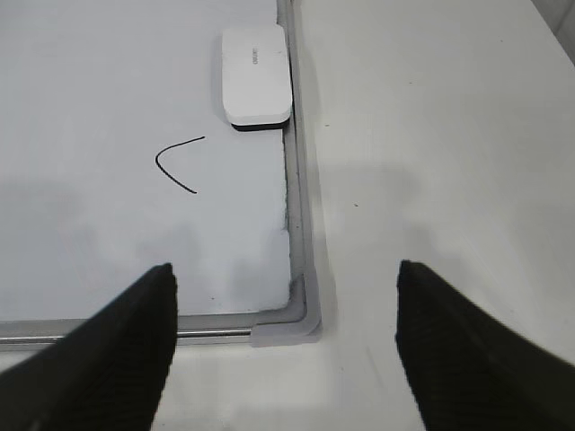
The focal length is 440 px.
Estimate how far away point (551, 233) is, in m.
0.355
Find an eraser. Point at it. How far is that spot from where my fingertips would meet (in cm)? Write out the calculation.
Where the fingertips would meet: pixel (285, 291), depth ≈ 12.1 cm
Eraser: pixel (257, 74), depth ≈ 39.9 cm
Ahead = object depth − fingertip depth = 39.9 − 12.1 = 27.8 cm
Right of the fingertips ≈ -2.8 cm
Down from the fingertips ≈ -13.8 cm
Straight-line distance = √(ahead² + right² + down²) = √(27.8² + (-2.8)² + (-13.8)²) = 31.2 cm
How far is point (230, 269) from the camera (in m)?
0.321
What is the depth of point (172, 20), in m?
0.498
